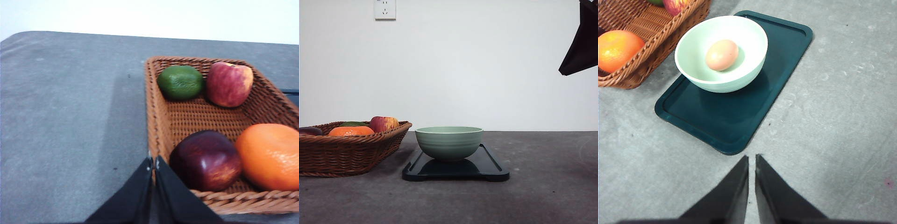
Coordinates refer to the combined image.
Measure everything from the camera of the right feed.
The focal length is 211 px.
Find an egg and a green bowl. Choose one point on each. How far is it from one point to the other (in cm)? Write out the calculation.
Egg: at (721, 54), depth ≈ 31.6 cm
Green bowl: at (695, 56), depth ≈ 32.1 cm
Offset in the image plane ≈ 4.0 cm
Depth offset = 32.1 - 31.6 = 0.5 cm
Total distance = √(offset in the image plane² + depth offset²) = √(4.0² + 0.5²) = 4.0 cm
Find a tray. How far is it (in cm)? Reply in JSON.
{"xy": [734, 117], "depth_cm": 31.0}
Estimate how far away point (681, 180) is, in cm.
27.6
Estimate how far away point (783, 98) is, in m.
0.32
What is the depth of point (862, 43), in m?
0.36
